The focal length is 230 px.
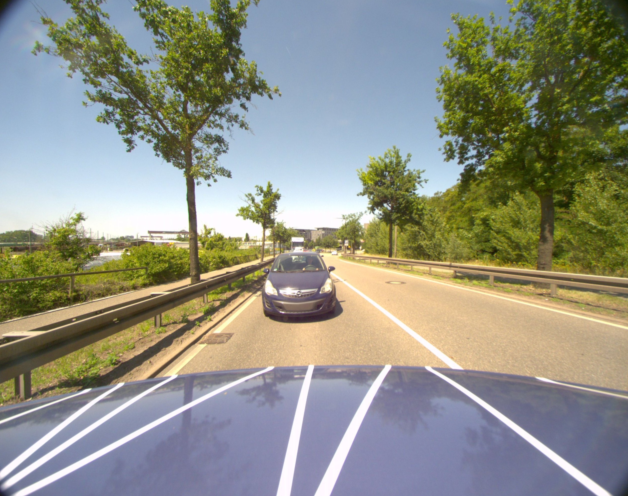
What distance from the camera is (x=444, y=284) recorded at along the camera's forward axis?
373 inches

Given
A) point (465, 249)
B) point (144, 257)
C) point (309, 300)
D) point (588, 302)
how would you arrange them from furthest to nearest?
point (465, 249)
point (144, 257)
point (588, 302)
point (309, 300)

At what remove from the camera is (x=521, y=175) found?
22.7ft

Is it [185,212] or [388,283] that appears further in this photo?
[388,283]

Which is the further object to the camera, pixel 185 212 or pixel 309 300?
pixel 185 212

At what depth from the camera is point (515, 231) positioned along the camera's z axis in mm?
15753

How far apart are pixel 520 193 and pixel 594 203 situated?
8.38 m

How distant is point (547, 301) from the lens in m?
6.04

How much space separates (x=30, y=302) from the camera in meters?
5.28

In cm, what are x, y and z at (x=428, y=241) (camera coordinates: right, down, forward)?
(1179, -66, 2357)

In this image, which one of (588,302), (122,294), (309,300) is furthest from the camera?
(122,294)

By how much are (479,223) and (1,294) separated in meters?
29.2

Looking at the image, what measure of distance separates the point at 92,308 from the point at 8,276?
5.64 ft

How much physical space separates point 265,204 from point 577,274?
1738cm

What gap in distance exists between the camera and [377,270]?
54.1 feet

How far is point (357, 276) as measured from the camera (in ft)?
43.2

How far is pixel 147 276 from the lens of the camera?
30.0 ft

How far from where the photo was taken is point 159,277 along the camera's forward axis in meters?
10.4

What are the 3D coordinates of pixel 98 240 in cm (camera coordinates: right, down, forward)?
(-1206, -43, 1264)

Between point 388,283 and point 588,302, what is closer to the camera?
point 588,302

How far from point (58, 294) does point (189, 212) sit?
4058 mm

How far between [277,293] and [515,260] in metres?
19.4

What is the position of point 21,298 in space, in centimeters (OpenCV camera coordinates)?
(-707, 121, 541)
